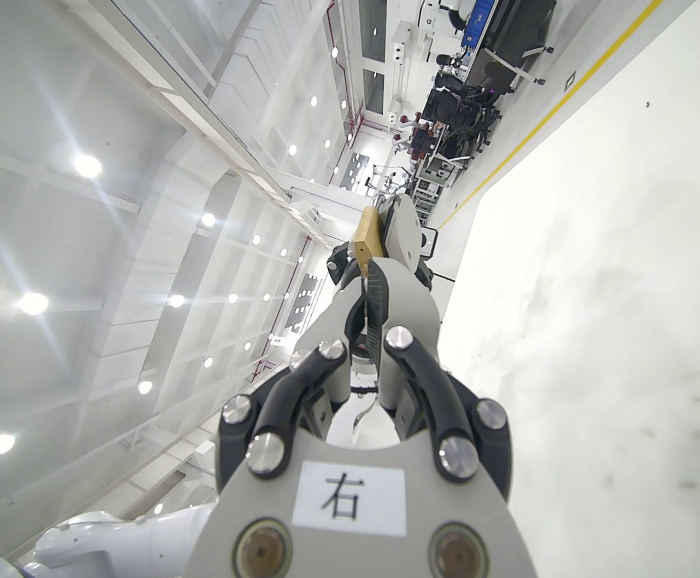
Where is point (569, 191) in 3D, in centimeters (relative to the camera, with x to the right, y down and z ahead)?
(25.4, -8.9, 28.1)

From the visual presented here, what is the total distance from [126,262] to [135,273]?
163mm

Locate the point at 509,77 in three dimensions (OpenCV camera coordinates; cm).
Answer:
(180.3, -211.0, 271.5)

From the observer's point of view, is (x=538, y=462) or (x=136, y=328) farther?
(x=136, y=328)

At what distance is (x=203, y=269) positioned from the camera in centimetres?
395.1

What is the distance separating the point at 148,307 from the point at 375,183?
479.8 centimetres

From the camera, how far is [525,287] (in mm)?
311

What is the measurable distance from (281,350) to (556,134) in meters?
6.324

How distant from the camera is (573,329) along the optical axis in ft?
0.706

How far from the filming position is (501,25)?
6.546 feet

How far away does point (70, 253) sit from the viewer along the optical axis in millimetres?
2458

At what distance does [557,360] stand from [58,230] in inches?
143.72

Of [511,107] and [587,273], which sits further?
[511,107]

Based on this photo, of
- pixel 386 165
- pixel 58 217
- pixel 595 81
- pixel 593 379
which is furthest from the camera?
pixel 386 165

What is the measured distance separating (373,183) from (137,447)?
20.596 feet

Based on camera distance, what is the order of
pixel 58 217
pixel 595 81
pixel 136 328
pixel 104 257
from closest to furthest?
pixel 595 81, pixel 58 217, pixel 104 257, pixel 136 328

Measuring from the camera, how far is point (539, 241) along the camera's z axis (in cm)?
31.3

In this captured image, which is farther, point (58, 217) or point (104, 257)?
point (104, 257)

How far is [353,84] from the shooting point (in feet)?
17.977

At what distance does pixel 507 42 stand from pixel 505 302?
2.930m

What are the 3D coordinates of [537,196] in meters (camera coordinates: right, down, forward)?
(0.266, -0.102, 0.349)

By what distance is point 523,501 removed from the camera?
200 mm

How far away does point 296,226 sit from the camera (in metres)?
6.112
